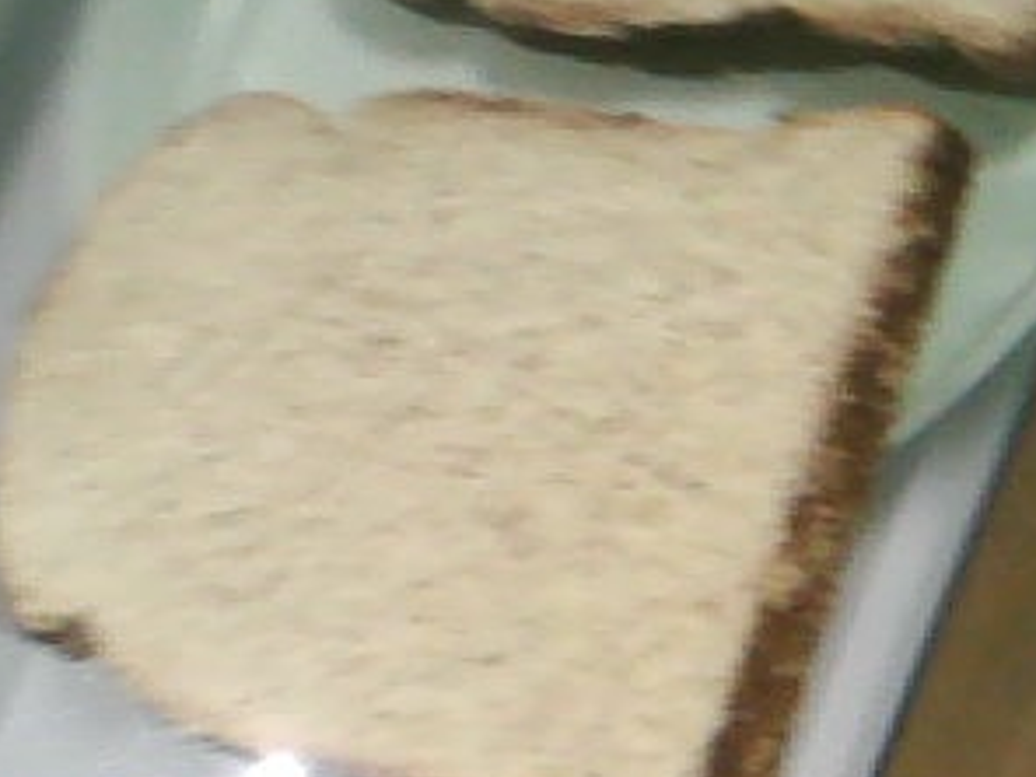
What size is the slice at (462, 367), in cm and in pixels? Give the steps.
Physical size ≈ 10.7 cm
Edge pixels: (326, 772), (550, 106)
Size in the image = √((550 − 326)² + (772 − 106)²) = 703 px
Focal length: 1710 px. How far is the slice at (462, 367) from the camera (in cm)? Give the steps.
Distance = focal length × physical size / size in the image = 1710 × 10.7 / 703 = 26.0 cm
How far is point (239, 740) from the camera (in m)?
0.244
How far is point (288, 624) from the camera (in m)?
0.245
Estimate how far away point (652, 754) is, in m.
0.216
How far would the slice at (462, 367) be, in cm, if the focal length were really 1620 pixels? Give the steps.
Distance = focal length × physical size / size in the image = 1620 × 10.7 / 703 = 24.7 cm
